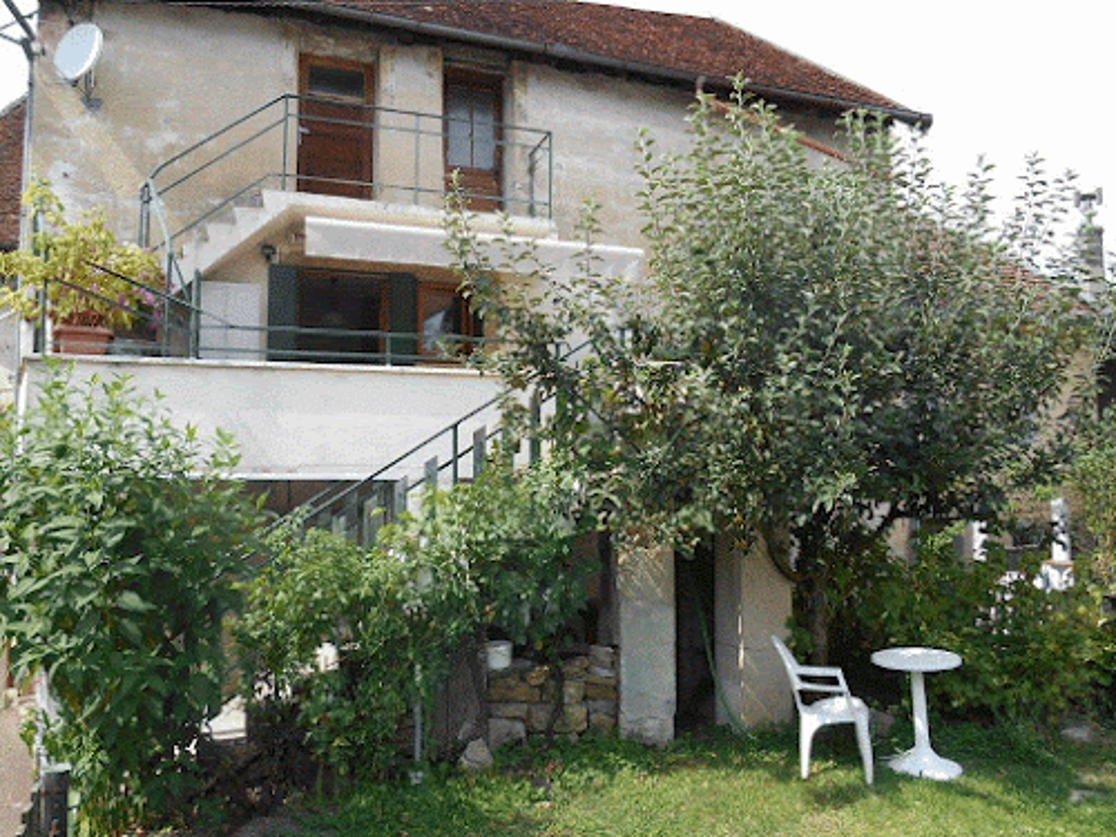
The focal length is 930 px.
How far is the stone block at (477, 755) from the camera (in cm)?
811.3
